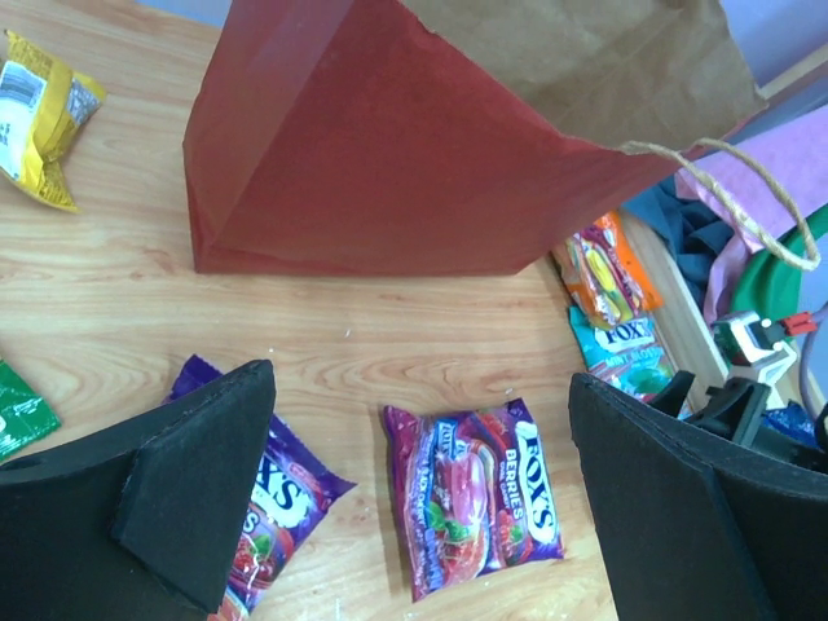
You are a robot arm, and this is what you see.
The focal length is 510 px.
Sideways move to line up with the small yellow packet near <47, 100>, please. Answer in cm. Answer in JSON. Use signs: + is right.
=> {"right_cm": -24.1}
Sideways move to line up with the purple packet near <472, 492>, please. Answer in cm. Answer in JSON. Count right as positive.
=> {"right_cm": 3.7}
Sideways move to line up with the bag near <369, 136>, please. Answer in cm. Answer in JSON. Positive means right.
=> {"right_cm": -2.5}
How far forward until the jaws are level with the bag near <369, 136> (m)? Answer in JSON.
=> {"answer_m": 0.121}
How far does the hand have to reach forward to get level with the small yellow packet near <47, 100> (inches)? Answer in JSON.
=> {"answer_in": 8.6}
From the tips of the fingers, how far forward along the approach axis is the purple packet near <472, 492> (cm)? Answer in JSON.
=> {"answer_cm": 5.8}
